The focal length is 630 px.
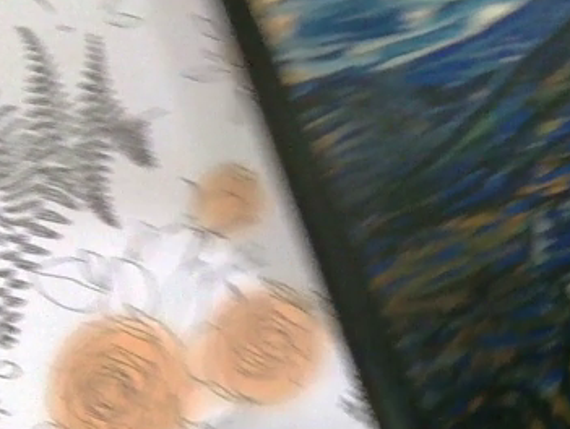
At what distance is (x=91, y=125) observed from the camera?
0.618 ft

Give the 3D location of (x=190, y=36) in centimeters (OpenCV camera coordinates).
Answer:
(-2.6, -5.0, 18.6)

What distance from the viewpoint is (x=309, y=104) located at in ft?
0.547

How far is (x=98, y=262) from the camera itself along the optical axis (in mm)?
174

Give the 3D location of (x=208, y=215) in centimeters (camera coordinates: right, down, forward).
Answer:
(-2.0, 0.1, 16.7)

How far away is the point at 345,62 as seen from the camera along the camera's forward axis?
0.167 metres

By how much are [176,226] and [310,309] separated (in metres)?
0.044

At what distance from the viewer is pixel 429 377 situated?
13.5 cm

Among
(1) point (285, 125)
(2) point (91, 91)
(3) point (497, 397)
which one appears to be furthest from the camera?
(2) point (91, 91)

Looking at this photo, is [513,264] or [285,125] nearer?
[513,264]

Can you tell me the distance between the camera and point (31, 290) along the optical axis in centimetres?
17.9

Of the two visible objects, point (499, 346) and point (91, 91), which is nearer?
point (499, 346)

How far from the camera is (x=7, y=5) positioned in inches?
8.43

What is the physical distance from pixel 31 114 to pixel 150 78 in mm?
40

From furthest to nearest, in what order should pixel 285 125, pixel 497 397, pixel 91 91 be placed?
pixel 91 91
pixel 285 125
pixel 497 397

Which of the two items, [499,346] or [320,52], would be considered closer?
[499,346]

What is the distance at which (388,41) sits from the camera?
165 millimetres

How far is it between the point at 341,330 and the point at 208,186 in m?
0.053

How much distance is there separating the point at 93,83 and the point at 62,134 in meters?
0.017

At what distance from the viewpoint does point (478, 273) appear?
139 millimetres

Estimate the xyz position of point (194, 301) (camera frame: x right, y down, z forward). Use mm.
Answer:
(-23, 22, 161)

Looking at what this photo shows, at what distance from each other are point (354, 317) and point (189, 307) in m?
0.043

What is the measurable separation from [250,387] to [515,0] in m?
0.114
